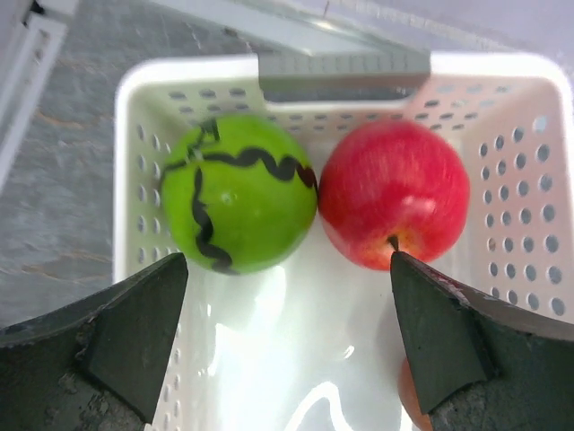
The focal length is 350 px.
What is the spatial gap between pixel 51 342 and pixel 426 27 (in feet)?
0.917

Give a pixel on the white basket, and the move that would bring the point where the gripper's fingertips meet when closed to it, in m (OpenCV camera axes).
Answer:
[179,72], offset (-0.049, -0.084, 0.010)

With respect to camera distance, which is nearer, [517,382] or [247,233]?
[517,382]

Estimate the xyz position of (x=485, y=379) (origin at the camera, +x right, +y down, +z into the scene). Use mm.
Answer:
(42, 36, 76)

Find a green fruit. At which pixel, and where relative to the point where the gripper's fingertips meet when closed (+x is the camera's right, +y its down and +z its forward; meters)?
(237,193), offset (-0.022, -0.029, 0.005)

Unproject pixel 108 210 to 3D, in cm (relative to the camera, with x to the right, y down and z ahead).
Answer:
(-12.4, -0.3, 23.4)

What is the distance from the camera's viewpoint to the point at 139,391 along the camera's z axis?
3.99 inches

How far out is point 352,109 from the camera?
0.644 feet

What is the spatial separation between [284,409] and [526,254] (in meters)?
0.170

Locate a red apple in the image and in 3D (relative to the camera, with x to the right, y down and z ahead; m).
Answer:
[395,207], at (0.046, -0.003, 0.155)

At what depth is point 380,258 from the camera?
171mm

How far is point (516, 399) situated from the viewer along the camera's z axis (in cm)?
6.6

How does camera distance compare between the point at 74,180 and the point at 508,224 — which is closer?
the point at 508,224

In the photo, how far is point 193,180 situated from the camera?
0.157 meters

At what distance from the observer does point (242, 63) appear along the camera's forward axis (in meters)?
0.159

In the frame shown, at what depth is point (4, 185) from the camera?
0.772ft

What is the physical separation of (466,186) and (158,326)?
0.478ft

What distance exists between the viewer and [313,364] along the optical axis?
22.5 centimetres

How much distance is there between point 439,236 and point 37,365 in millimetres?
154

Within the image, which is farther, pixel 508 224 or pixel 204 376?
pixel 204 376
